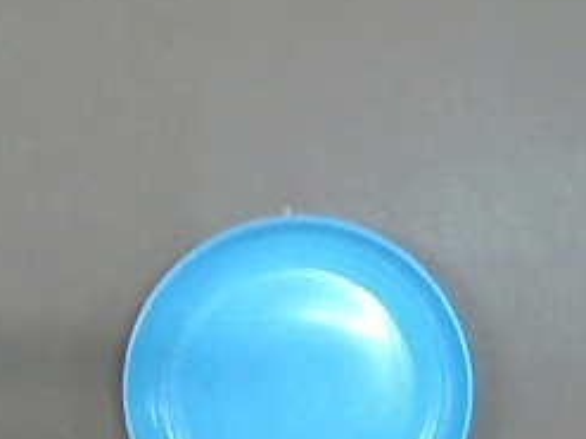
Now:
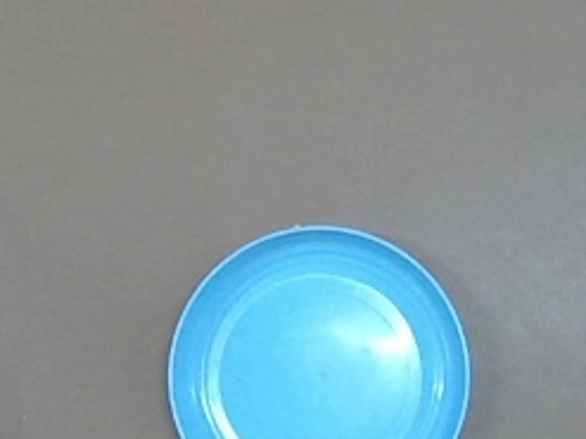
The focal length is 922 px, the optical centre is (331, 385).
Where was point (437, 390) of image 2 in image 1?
[433, 417]
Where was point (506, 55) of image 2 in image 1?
[552, 32]
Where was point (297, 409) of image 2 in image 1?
[270, 424]
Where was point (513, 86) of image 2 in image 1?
[556, 71]
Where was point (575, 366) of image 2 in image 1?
out of view
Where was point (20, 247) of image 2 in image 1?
out of view
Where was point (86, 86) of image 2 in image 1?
[47, 12]
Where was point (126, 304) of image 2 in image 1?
[79, 282]
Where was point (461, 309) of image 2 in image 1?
[467, 326]
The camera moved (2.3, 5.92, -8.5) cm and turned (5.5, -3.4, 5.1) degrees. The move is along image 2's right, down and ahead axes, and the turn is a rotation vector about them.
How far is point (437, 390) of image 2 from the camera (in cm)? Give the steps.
In image 1: (433, 417)
Lens distortion: small
With the camera's turn undone = (433, 417) rotated by (-5.5, 3.4, -5.1) degrees = (496, 495)
Shift in y = 495 - 390 = 105 px
Pixels from centre = 495 - 385 = 110 px
Depth = (focal length · move down - pixels from centre · move ahead) / shift = (922 · 5.92 - 110 · (-8.5)) / 105 = (5458.24 - (-935)) / 105 = 6393.24 / 105 = 60.9 cm
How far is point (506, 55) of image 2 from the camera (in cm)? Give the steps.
In image 1: (552, 32)
Lens distortion: small
With the camera's turn undone = (552, 32) rotated by (-5.5, 3.4, -5.1) degrees = (574, 106)
Shift in x = 574 - 506 = 68 px
Pixels from centre = 574 - 331 = 243 px
Depth = (focal length · move right - pixels from centre · move ahead) / shift = (922 · 2.3 - 243 · (-8.5)) / 68 = (2120.6 - (-2065.5)) / 68 = 4186.1 / 68 = 61.6 cm
